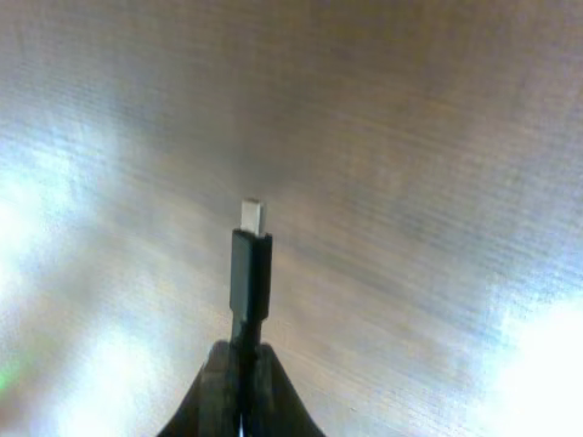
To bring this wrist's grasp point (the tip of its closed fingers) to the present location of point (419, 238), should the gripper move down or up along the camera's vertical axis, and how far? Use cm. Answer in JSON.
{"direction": "up", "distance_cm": 2.9}

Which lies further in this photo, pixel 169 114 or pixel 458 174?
pixel 169 114

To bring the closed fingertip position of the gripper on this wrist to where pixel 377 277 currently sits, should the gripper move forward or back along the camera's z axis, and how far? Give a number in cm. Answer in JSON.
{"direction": "forward", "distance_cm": 1.9}

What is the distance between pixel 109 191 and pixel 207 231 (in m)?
0.042

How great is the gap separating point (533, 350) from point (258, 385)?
0.076 m

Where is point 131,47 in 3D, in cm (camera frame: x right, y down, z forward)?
(-4.7, -5.0, 11.1)

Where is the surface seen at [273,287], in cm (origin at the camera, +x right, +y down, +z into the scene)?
(-0.6, 2.2, 12.8)

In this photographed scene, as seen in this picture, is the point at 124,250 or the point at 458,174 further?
the point at 124,250

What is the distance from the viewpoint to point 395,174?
0.100m

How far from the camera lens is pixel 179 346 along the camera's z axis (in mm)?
159

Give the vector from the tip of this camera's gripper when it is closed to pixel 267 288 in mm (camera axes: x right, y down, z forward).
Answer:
(5, -19, -7)

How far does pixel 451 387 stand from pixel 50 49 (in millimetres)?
165

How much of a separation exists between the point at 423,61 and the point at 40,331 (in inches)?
8.63

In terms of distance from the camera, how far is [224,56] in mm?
103

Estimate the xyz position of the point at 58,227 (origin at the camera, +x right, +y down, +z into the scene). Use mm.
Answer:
(-99, 4, 158)

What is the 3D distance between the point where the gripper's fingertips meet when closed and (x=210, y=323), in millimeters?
56

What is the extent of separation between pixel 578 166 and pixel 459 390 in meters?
0.069

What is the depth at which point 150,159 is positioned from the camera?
0.126 metres

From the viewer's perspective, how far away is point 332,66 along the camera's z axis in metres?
0.095

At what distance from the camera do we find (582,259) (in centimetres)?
9.4

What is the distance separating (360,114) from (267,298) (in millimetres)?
49

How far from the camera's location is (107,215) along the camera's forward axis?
14.3 cm

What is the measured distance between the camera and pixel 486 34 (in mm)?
83

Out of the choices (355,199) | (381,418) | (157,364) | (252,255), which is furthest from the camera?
(157,364)

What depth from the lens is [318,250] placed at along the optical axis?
11.7 cm

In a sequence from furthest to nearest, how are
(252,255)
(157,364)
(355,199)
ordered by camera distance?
(157,364), (355,199), (252,255)

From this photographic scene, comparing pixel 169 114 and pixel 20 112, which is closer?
pixel 169 114
